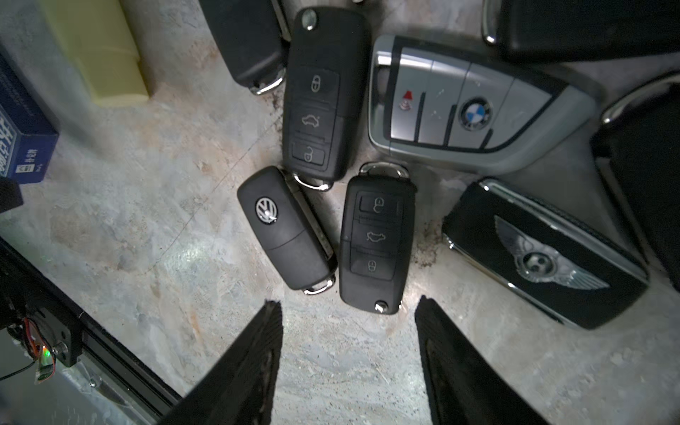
the spot at pixel (537, 148) camera depth - 85 mm
the spot at pixel (296, 209) camera distance - 117 mm
proximity winner the spot at pixel (266, 65) vs the spot at pixel (585, 111) - the spot at pixel (585, 111)
d(the spot at pixel (266, 65), the spot at pixel (346, 118)) - 44 mm
real distance the spot at pixel (537, 148) to the spot at pixel (296, 209) - 99 mm
